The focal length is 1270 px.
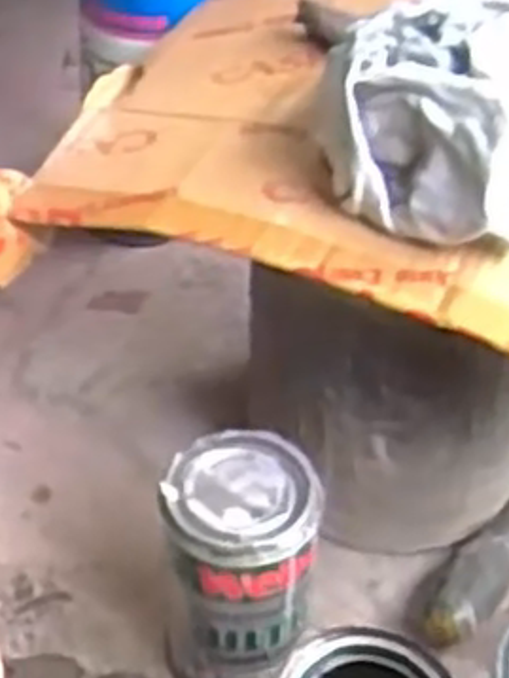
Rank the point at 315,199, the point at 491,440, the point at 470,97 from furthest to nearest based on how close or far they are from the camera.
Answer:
the point at 491,440 → the point at 315,199 → the point at 470,97

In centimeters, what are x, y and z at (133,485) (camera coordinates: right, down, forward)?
(-6.9, 8.3, 72.0)

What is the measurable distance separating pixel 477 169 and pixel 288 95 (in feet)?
0.465

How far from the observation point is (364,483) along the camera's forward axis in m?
0.675

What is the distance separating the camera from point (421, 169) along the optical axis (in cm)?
54.7

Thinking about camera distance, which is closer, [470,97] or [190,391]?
[470,97]

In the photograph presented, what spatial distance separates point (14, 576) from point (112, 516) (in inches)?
2.51

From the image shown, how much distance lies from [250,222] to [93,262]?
305 mm

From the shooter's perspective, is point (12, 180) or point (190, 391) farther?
point (190, 391)

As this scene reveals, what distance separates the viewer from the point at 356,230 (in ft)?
1.871

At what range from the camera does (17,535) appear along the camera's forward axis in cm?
70.6

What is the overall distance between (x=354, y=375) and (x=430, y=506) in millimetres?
104

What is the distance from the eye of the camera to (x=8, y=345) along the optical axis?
31.94 inches

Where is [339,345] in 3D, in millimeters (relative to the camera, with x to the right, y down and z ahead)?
(41, 3, 623)

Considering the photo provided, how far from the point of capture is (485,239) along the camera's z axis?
55.7cm

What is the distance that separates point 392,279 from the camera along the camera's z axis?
1.804 ft

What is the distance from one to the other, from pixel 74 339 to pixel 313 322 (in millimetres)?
239

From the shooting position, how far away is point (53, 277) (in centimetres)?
85.3

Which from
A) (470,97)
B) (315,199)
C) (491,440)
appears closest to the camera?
(470,97)

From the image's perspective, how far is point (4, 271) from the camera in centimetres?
60.7

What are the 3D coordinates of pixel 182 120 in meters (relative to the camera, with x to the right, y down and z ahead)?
(-0.037, -0.110, 0.642)

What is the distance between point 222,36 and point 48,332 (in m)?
0.230

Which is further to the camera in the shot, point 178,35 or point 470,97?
point 178,35
